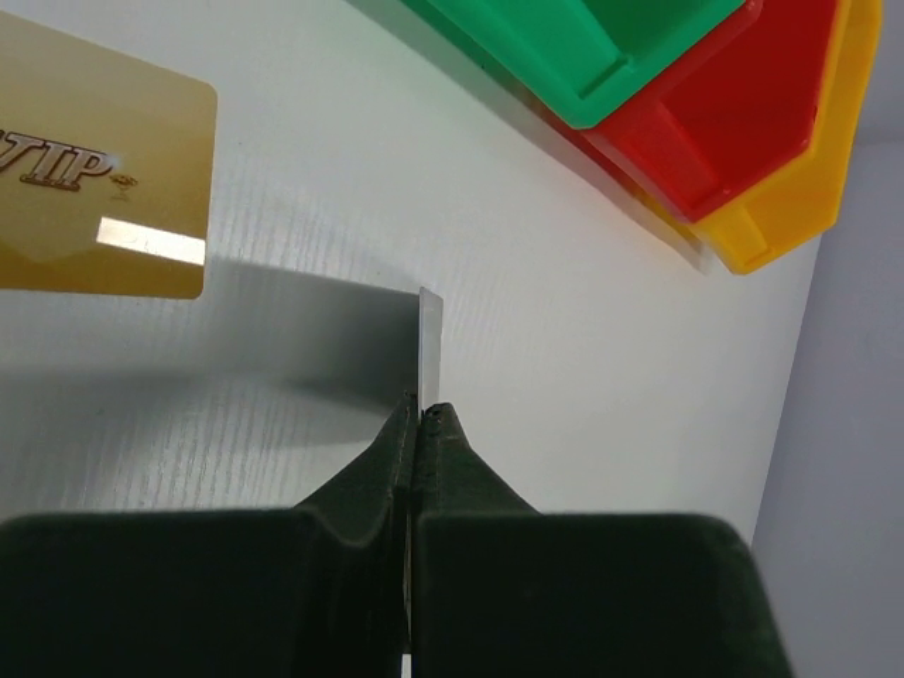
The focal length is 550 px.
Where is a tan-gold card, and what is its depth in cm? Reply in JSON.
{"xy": [99, 177], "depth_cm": 12.2}
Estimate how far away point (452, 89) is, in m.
0.197
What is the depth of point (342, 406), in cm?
18.4
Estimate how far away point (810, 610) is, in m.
0.697
